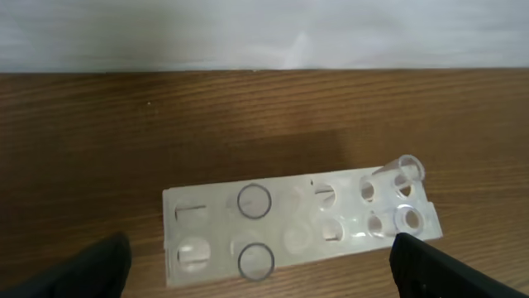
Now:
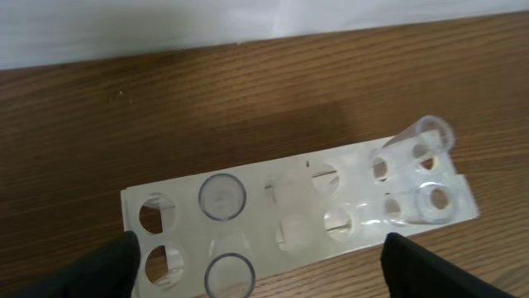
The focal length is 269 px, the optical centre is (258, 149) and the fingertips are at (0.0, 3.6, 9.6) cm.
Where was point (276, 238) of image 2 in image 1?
[284, 240]
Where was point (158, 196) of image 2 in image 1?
[189, 198]
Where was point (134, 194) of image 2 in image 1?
[174, 194]
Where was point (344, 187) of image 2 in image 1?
[339, 204]
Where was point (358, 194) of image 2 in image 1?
[349, 210]
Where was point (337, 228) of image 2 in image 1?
[327, 240]
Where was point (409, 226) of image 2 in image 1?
[387, 238]
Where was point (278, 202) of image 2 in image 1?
[286, 211]
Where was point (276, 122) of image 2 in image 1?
[281, 143]
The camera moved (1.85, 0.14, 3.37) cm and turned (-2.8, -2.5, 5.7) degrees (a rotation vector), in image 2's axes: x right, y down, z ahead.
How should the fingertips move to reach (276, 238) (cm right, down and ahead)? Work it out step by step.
Same point in image 1: (284, 240)
Lens distortion: small
Without the rotation = (284, 240) rotated by (2.8, 2.5, -5.7) degrees = (304, 223)
Parallax in x = 304 - 276 = 28 px
Pixels from centre = 304 - 258 = 46 px
Depth = (focal length * move right - pixels from centre * move ahead) / parallax = (269 * 1.85 - 46 * 3.37) / 28 = (497.65 - 155.02) / 28 = 342.63 / 28 = 12.2 cm
Right of the camera = (x - centre x) * depth / focal length = (276 - 258) * 12.2 / 269 = 0.8 cm
Down from the camera = (y - centre y) * depth / focal length = (238 - 149) * 12.2 / 269 = 4.0 cm
Offset = (right, down, depth) - fingertips = (0.8, 4.0, 12.2) - (0.0, 3.6, 9.6) = (0.8, 0.4, 2.6) cm
Would the fingertips close on that exact spot? no
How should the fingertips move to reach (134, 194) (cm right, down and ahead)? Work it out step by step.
Same point in image 1: (174, 194)
Lens distortion: small
Without the rotation = (174, 194) rotated by (2.8, 2.5, -5.7) degrees = (191, 188)
Parallax in x = 191 - 134 = 57 px
Pixels from centre = 191 - 258 = -67 px
Depth = (focal length * move right - pixels from centre * move ahead) / parallax = (269 * 1.85 - (-67) * 3.37) / 57 = (497.65 - (-225.79)) / 57 = 723.44 / 57 = 12.7 cm
Right of the camera = (x - centre x) * depth / focal length = (134 - 258) * 12.7 / 269 = -5.9 cm
Down from the camera = (y - centre y) * depth / focal length = (194 - 149) * 12.7 / 269 = 2.1 cm
Offset = (right, down, depth) - fingertips = (-5.9, 2.1, 12.7) - (0.0, 3.6, 9.6) = (-5.9, -1.5, 3.1) cm
Would the fingertips close on that exact spot? no
